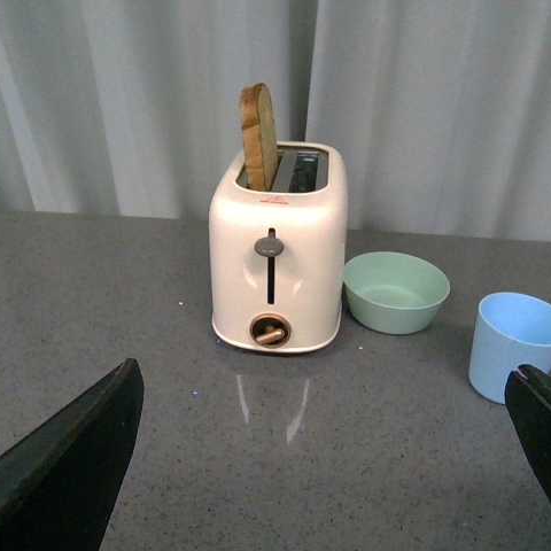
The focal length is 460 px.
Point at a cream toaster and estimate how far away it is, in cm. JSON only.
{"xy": [276, 240], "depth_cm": 37.1}
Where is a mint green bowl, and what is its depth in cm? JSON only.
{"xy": [396, 289], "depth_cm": 57.4}
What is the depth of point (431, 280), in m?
0.55
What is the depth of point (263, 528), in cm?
31.5
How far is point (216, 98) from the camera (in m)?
0.63
